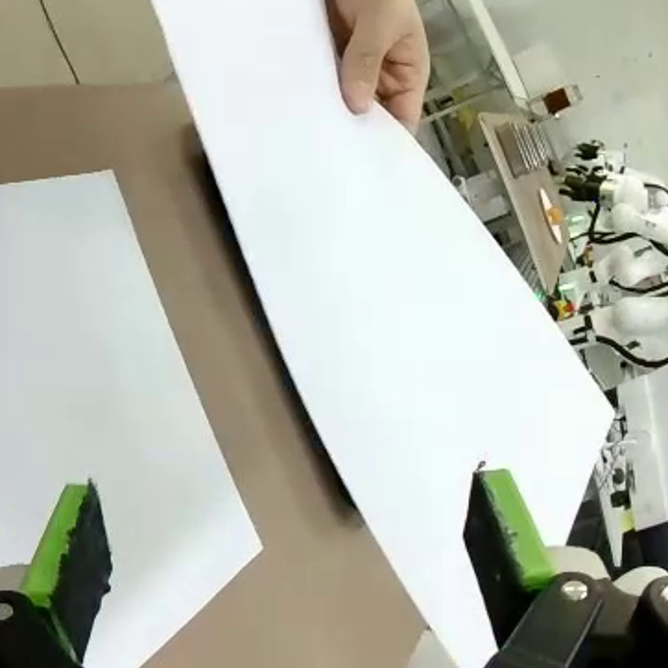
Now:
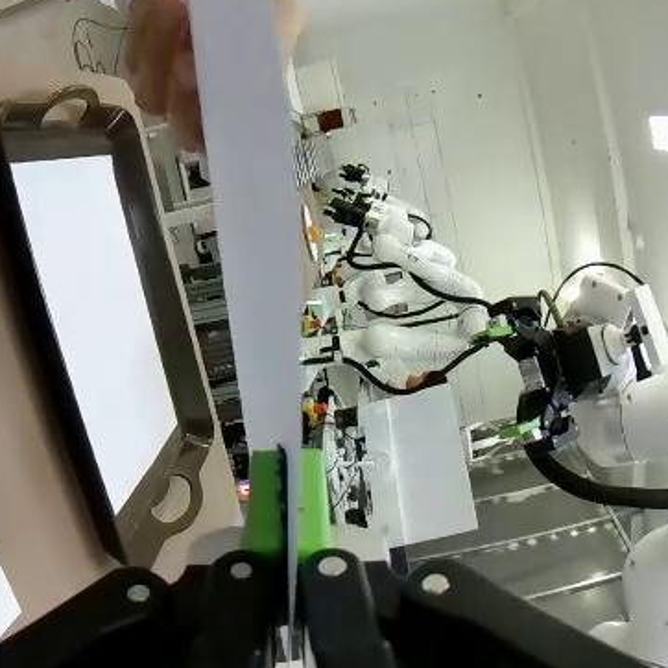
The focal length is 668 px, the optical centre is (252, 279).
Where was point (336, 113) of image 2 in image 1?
[560, 93]
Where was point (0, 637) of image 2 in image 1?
[246, 568]
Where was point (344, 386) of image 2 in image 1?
[601, 366]
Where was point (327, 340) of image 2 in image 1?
[579, 321]
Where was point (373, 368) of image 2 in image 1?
[634, 347]
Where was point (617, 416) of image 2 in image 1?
out of view
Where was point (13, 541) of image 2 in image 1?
[256, 488]
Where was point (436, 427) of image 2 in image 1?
out of view
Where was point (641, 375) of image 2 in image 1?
out of view
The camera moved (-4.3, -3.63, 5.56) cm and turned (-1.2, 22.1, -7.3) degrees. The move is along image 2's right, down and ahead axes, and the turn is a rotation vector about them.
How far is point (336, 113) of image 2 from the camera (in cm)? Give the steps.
Match in image 1: (560, 93)
Lens distortion: too large to triangulate
Depth by eye ≈ 510.4 cm
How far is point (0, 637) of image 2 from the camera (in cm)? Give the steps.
Match in image 1: (246, 568)
Lens distortion: too large to triangulate
Depth by eye ≈ 34.8 cm
